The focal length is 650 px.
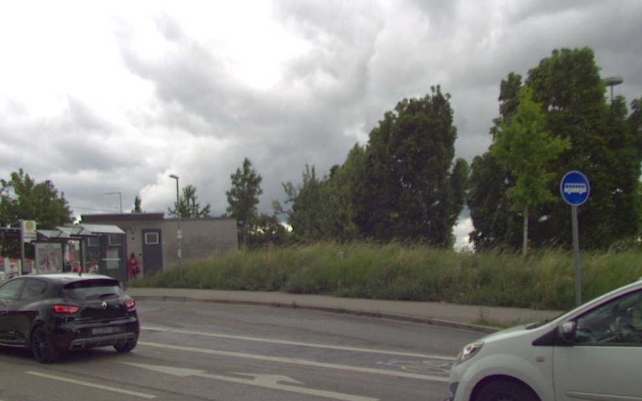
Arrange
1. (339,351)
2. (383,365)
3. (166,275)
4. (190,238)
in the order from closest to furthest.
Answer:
(383,365)
(339,351)
(166,275)
(190,238)

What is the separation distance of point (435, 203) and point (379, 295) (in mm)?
15903

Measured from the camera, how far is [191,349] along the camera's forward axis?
37.4 feet

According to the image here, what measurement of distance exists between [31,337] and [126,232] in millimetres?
25015

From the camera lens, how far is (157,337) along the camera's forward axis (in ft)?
43.4

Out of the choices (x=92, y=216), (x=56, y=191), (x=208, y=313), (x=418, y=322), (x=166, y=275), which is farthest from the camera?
(x=56, y=191)

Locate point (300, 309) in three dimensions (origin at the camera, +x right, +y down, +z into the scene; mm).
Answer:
(-587, 3034, 18357)

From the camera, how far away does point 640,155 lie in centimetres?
2639

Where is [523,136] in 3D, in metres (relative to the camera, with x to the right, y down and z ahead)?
(5.90, -1.78, 19.82)

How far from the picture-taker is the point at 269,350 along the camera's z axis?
11.0 m

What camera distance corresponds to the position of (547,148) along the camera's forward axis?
65.4ft

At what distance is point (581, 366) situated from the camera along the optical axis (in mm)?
4882

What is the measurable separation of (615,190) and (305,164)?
1469 cm

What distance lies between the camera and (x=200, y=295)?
23356 mm

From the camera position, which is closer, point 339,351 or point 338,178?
point 339,351

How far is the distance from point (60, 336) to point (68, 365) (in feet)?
1.52

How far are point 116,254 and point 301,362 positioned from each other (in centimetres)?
2042

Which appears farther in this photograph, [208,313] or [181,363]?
[208,313]

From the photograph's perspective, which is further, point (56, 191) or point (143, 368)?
point (56, 191)

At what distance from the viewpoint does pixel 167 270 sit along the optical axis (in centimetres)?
3499

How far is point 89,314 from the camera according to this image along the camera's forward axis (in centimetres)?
1013

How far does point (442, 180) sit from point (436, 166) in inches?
34.7

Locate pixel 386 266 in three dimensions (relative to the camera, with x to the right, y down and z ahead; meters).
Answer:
(2.11, 2.09, 21.16)
